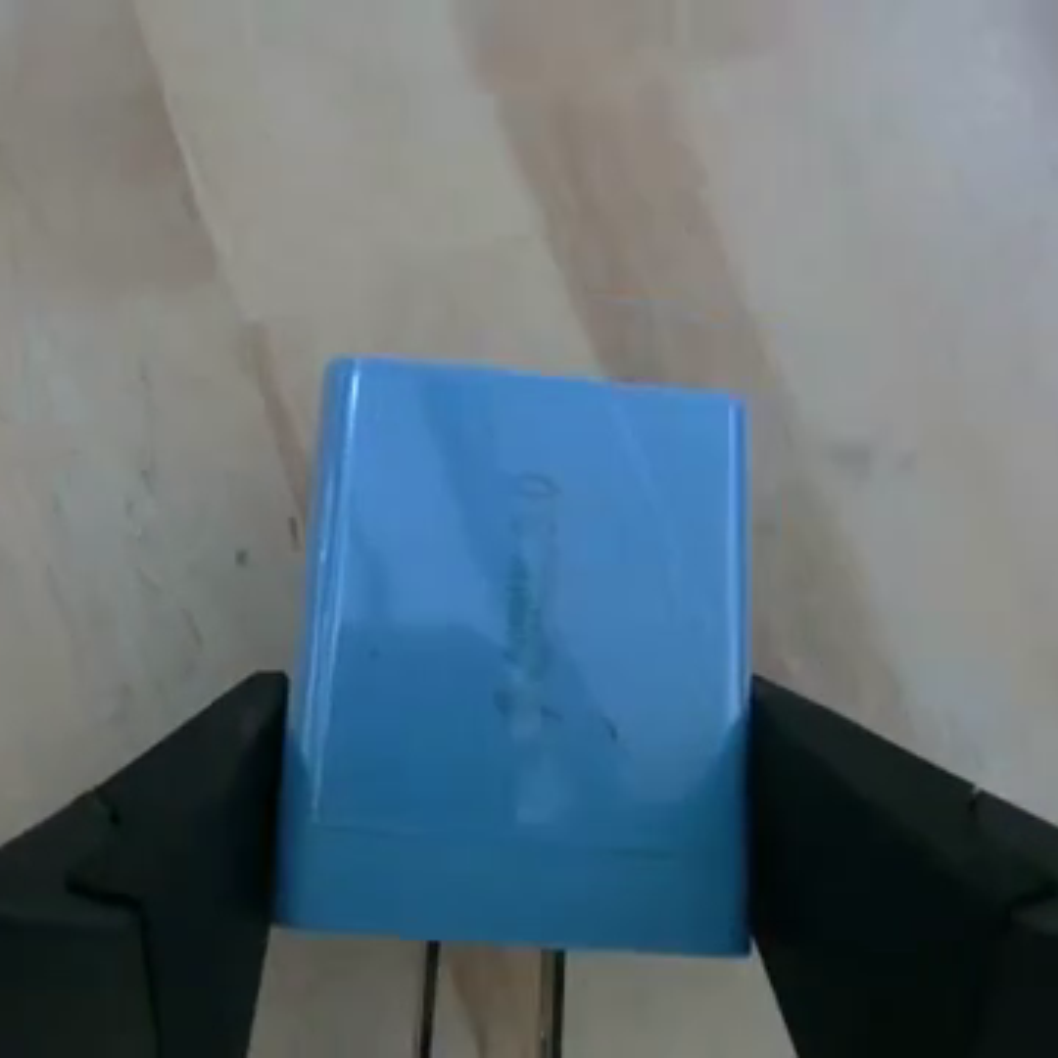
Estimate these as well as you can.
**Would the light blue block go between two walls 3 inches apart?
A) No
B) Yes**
B

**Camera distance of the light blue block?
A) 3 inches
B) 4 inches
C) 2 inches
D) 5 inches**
B

